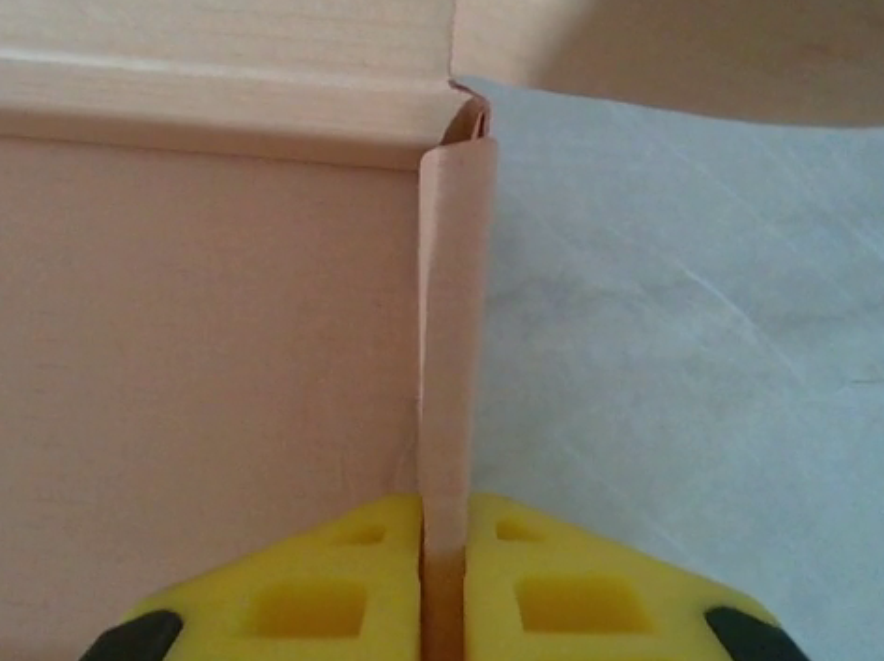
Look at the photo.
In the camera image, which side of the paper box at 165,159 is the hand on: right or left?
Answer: Right
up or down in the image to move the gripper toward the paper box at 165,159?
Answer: Up
